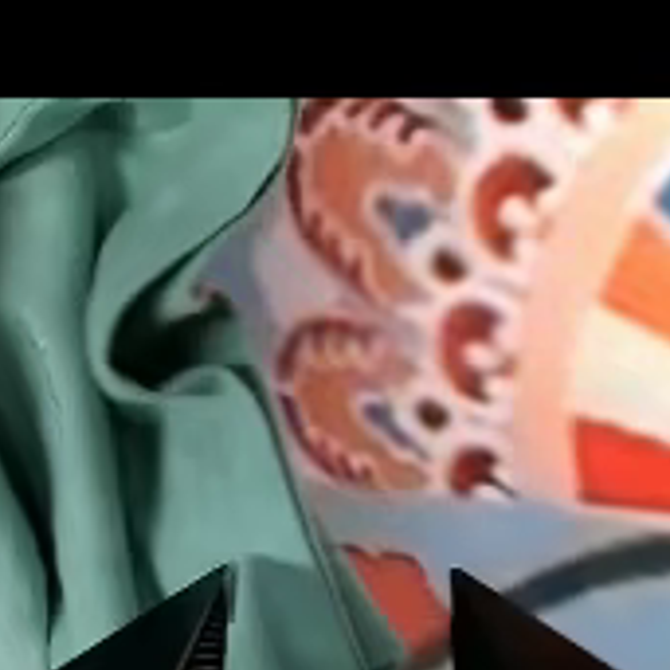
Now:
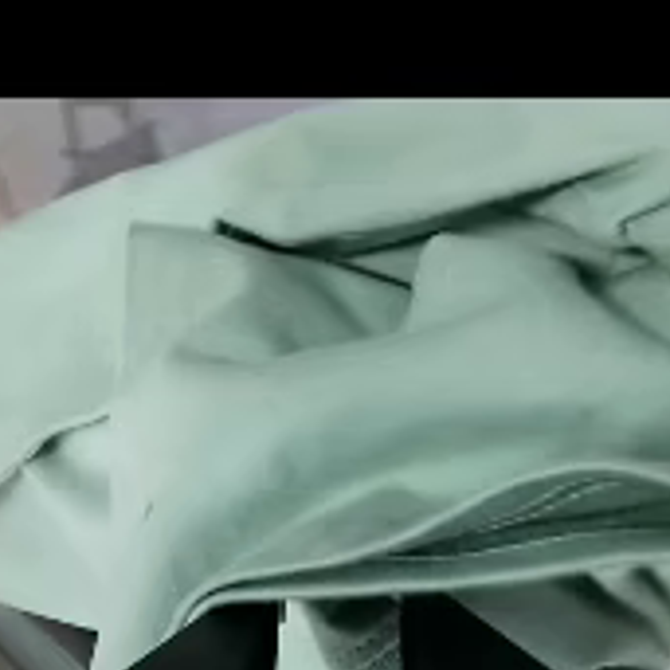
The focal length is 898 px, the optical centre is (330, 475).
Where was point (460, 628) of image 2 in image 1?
on the gripper
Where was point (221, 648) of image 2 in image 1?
on the gripper
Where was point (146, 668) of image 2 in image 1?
on the gripper
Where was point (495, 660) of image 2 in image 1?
on the gripper
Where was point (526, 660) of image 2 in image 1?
on the gripper
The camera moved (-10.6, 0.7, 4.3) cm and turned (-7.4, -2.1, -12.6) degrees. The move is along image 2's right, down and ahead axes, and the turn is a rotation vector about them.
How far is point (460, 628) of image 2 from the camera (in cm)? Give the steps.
Match in image 1: it moves with the camera, so can't triangulate
Estimated depth ≈ 13.6 cm
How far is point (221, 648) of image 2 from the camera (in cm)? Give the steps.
Match in image 1: it moves with the camera, so can't triangulate
Estimated depth ≈ 12.8 cm
